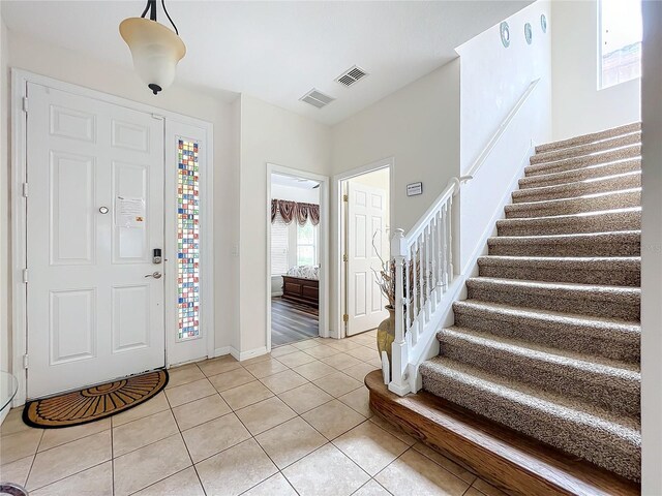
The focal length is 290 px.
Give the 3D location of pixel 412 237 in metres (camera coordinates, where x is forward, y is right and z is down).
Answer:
(2.03, 0.57, -0.08)

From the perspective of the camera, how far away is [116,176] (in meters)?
2.48

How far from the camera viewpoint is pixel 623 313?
1.73m

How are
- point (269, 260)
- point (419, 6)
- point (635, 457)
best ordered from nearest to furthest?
point (635, 457) → point (419, 6) → point (269, 260)

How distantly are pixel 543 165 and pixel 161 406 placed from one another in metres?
4.45

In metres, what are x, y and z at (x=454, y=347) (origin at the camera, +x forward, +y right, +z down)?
(2.09, 0.90, 0.72)

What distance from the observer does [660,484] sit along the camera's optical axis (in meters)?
0.89

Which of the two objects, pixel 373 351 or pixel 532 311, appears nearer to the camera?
pixel 532 311

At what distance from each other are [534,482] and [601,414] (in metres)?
0.49

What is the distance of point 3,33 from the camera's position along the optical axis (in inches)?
79.7

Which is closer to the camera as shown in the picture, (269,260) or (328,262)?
(269,260)

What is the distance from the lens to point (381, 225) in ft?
13.8

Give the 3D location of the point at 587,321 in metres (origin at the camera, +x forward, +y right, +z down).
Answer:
(1.71, 1.52, 0.44)

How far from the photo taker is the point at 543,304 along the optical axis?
2.05 metres

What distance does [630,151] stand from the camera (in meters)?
2.71

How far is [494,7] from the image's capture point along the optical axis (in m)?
1.97

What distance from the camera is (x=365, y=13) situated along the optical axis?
2.01 meters

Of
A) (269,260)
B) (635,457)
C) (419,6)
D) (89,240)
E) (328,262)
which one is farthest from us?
(328,262)

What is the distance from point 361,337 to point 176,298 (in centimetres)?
221

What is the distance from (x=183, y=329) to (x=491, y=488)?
2711 millimetres

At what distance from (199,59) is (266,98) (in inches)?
30.9

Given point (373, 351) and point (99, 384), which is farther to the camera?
point (373, 351)

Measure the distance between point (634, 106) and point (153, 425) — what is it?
6.61 meters
